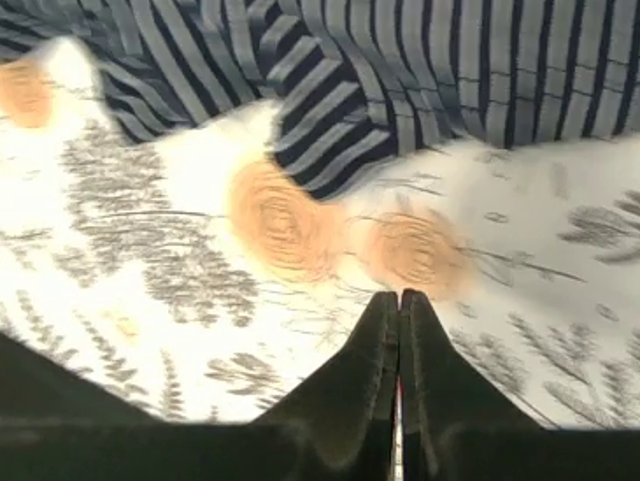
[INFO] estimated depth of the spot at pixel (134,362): 27.2 centimetres.
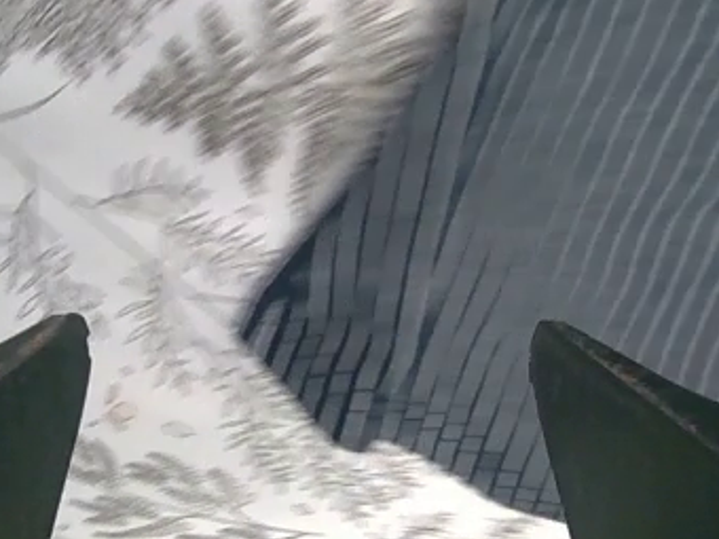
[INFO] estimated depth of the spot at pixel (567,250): 22.4 centimetres.
